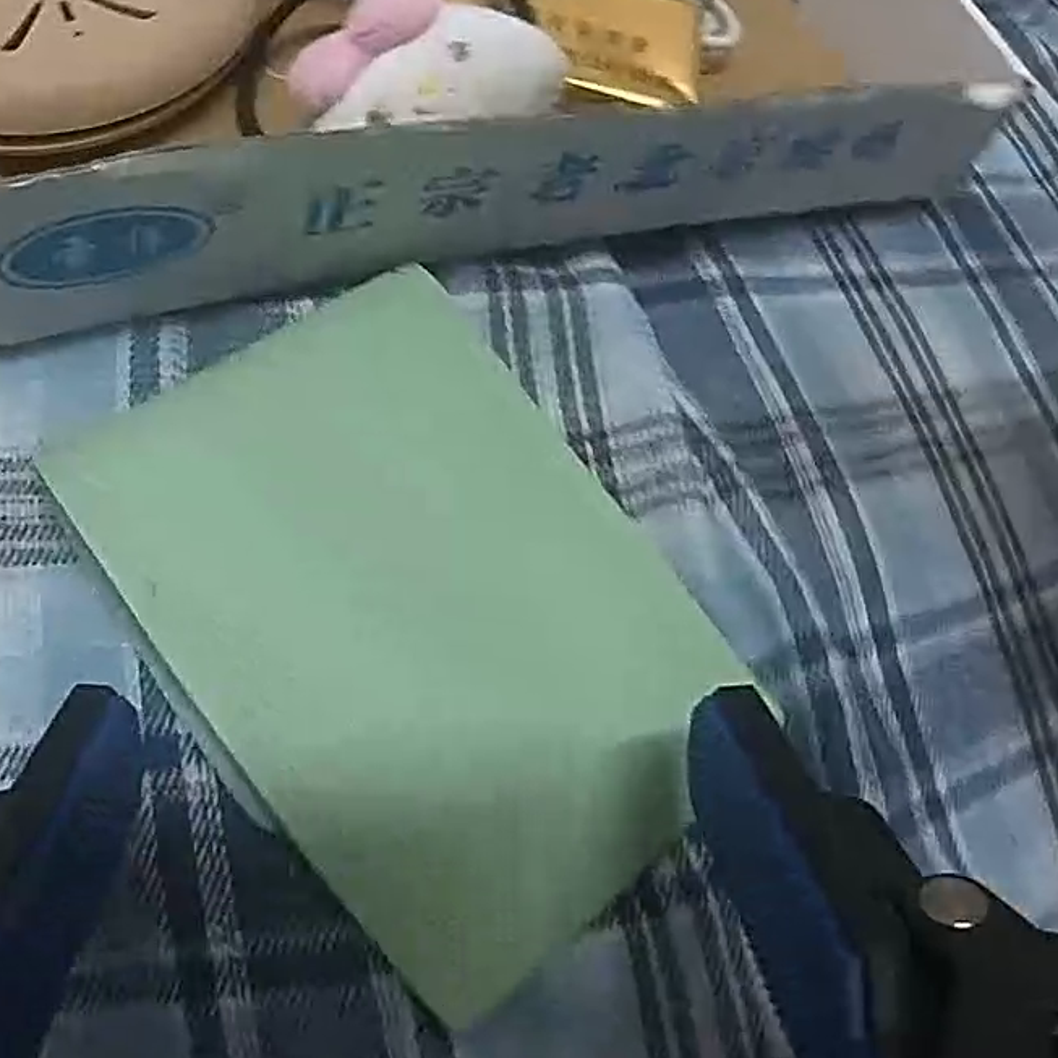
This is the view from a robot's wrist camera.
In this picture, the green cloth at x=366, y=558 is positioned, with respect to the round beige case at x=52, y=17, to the right.
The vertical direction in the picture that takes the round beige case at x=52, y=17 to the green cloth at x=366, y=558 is down.
